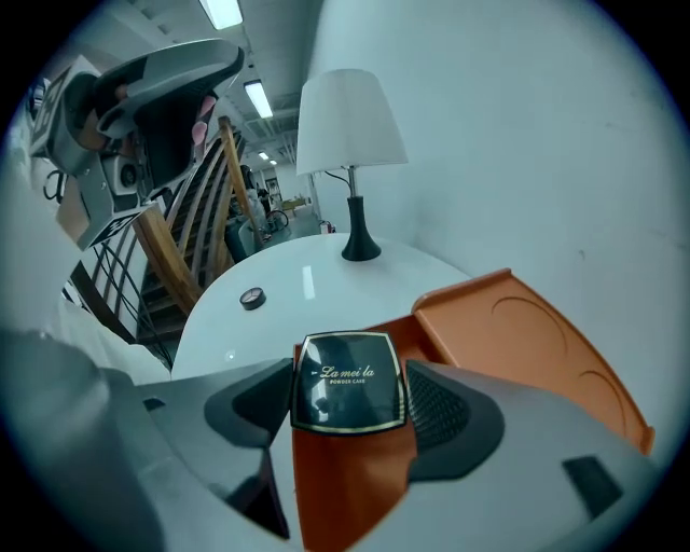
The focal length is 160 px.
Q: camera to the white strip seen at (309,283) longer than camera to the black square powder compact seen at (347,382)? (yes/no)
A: yes
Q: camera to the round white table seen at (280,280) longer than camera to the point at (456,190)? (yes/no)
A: yes
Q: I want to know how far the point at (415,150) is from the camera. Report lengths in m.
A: about 0.308 m
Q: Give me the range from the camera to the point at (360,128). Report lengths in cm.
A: about 18.6 cm
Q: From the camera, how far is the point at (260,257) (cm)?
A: about 46.5 cm
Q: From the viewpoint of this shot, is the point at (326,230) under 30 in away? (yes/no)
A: no
